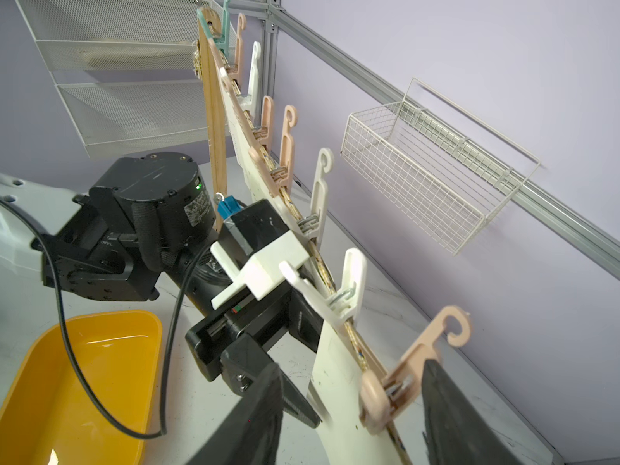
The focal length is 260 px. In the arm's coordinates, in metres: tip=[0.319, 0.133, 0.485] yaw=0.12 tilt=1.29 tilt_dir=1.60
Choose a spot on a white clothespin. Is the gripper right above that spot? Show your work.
White clothespin: pixel (339, 307)
Where the gripper would land: (309, 425)
Gap right in the image ≈ 0.000 m
Gap up in the image ≈ 0.037 m
Image right, in the arm's axes = (cos(yaw), sin(yaw)) = (cos(0.12), sin(0.12)) = (0.993, 0.120)
Image up, in the arm's axes = (-sin(yaw), cos(yaw)) = (-0.120, 0.993)
Move = gap right * image right + gap up * image up = 0.000 * (0.993, 0.120) + 0.037 * (-0.120, 0.993) = (-0.004, 0.037) m
Goal = tip + move = (0.319, 0.133) + (-0.004, 0.037) = (0.315, 0.170) m
Distance to move = sqrt((-0.004)^2 + 0.037^2) = 0.037 m
Lined up (within 0.02 m)? 0.037 >= 0.02, so no
